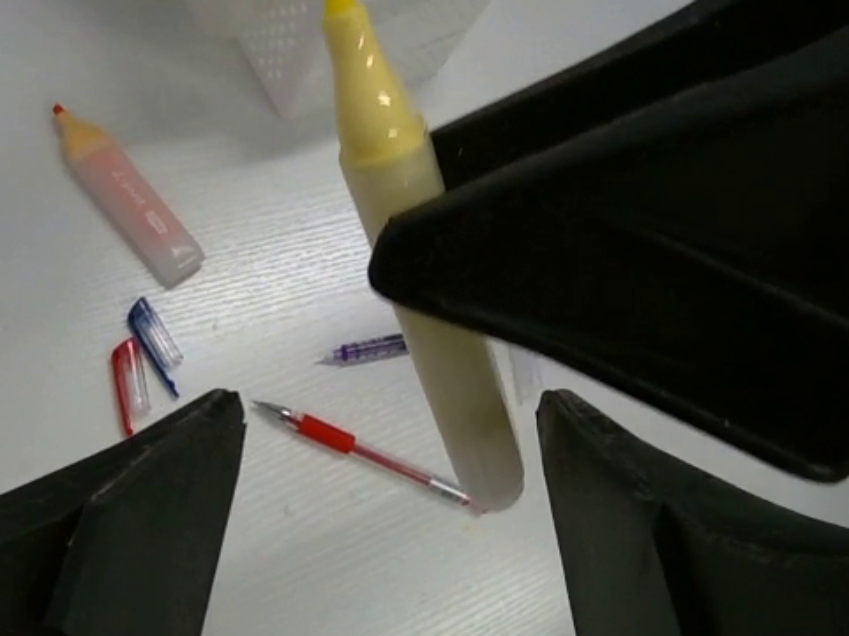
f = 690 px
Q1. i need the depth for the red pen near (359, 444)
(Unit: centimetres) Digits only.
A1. 35.3

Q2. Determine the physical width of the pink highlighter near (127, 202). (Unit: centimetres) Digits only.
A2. 2.5

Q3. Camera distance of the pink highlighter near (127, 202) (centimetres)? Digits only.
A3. 33.1

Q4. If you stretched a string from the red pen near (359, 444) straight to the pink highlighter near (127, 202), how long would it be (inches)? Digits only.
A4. 6.5

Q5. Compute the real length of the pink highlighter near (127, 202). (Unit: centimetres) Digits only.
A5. 10.5

